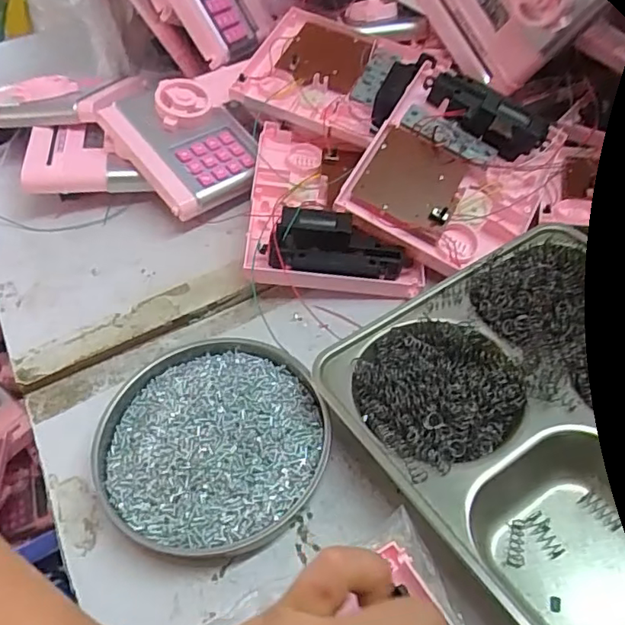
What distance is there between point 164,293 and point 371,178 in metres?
0.179

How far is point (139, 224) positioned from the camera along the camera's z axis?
49.5 centimetres

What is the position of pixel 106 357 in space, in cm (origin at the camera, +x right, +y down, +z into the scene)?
(-14.6, 3.2, 40.7)

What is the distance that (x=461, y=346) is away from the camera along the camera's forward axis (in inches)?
13.83

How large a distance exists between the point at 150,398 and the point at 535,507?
0.234 meters

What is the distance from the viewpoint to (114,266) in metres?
0.461

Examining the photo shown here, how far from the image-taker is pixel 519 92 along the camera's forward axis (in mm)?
512

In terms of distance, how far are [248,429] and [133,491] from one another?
0.073m

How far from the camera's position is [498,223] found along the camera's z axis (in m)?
0.434

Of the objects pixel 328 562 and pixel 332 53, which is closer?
pixel 328 562

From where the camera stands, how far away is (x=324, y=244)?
0.406m

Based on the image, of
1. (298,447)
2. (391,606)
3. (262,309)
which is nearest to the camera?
(391,606)

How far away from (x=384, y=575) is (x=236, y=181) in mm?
349

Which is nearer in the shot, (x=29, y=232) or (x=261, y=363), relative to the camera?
(x=261, y=363)

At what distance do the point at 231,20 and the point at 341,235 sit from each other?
0.313 m

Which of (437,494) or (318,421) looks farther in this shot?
(318,421)

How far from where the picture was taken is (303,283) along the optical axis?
416mm

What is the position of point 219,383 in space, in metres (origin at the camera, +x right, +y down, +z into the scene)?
(-0.058, 0.044, 0.362)

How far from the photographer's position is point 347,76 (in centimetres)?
51.1

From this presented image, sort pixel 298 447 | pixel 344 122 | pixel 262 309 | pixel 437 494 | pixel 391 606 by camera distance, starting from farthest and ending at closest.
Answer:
pixel 344 122 > pixel 262 309 > pixel 298 447 > pixel 437 494 > pixel 391 606

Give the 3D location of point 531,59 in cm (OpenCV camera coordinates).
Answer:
(18.0, -20.8, 47.3)

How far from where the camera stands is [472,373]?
0.338 m

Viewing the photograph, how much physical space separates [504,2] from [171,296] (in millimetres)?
359
